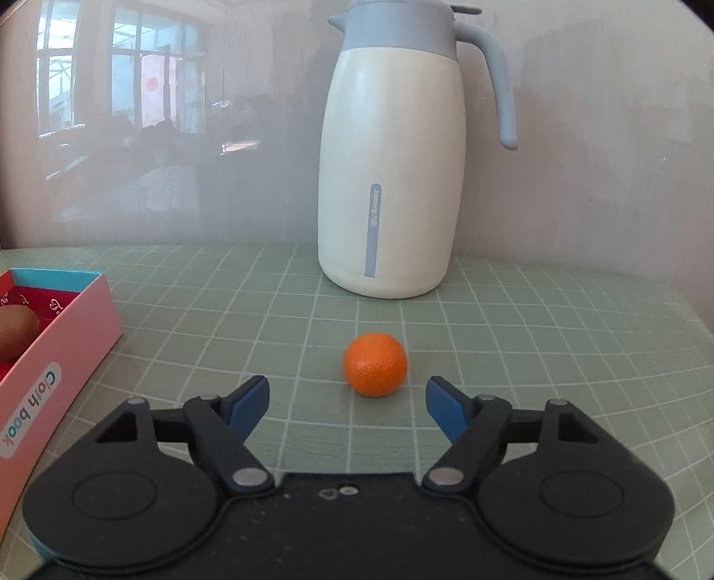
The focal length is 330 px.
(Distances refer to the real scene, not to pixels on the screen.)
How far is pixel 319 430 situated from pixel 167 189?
36.5 cm

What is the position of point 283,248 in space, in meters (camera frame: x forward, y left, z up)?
(0.368, 0.075, 0.062)

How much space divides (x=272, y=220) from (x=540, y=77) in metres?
0.366

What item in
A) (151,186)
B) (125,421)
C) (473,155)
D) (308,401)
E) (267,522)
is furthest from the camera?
(151,186)

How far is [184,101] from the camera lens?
12.13 inches

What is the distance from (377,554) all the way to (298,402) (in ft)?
0.523

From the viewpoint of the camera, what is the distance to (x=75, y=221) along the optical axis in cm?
39.1

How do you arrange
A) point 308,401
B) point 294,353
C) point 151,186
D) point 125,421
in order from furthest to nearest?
point 151,186
point 294,353
point 308,401
point 125,421

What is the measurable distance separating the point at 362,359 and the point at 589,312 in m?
0.262

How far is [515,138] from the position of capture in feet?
0.720

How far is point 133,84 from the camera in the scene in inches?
11.40

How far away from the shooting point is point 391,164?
226 mm

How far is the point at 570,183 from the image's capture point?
12.79 inches

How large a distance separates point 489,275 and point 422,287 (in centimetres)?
10.0

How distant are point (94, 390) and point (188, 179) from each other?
0.284 meters

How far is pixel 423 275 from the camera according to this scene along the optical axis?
27.9 centimetres

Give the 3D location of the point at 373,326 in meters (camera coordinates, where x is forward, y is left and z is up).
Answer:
(0.257, -0.018, -0.018)

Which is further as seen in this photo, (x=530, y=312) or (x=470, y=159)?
(x=470, y=159)

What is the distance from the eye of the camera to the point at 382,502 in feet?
0.166

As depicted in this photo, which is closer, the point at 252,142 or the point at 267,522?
the point at 267,522

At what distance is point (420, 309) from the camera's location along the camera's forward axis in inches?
10.91

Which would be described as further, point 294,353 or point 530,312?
point 530,312

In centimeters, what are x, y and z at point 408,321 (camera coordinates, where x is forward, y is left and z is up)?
(26.4, -4.7, -1.4)
